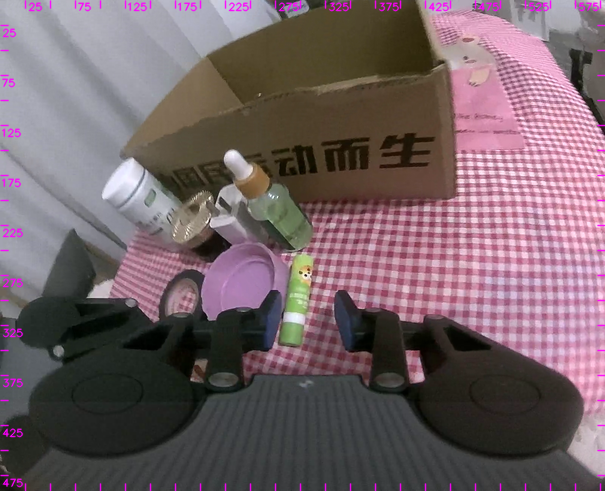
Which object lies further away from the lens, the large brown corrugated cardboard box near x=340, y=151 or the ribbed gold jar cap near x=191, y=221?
The ribbed gold jar cap.

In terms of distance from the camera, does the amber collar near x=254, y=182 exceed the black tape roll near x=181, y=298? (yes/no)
No.

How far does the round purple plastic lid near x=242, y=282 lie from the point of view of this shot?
Around 9.0in.

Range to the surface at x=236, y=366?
Around 2.4in.

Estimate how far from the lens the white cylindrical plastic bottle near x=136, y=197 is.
Around 9.2in.

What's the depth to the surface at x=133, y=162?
Around 9.1in.

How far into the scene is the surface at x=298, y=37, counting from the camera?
Around 11.9in.

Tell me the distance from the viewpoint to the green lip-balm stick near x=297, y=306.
Around 7.4in.

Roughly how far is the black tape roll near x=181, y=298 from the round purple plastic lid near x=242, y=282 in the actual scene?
Around 2.7in.

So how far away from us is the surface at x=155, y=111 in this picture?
Around 11.2in.

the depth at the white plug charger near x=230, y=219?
Around 8.4in.

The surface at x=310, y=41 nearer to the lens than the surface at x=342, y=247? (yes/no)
No.

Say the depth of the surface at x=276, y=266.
Around 8.0in.

